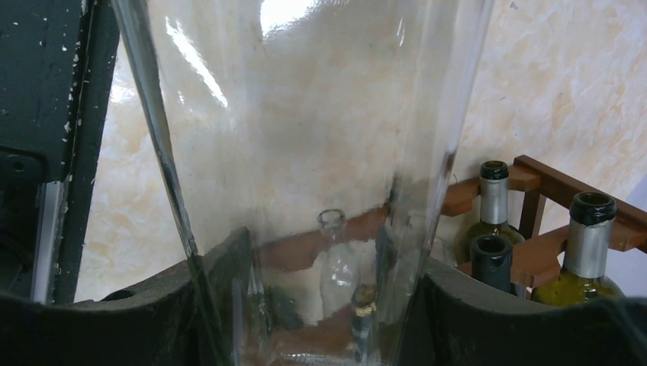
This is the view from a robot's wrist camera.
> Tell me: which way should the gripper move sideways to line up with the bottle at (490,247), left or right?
right
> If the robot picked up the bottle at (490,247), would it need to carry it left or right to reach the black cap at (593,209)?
right
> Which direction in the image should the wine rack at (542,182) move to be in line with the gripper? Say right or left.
left
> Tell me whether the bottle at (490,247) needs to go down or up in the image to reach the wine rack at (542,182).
up
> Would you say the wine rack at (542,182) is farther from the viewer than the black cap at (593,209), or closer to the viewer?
farther
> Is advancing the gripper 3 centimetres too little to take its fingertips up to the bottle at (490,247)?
yes
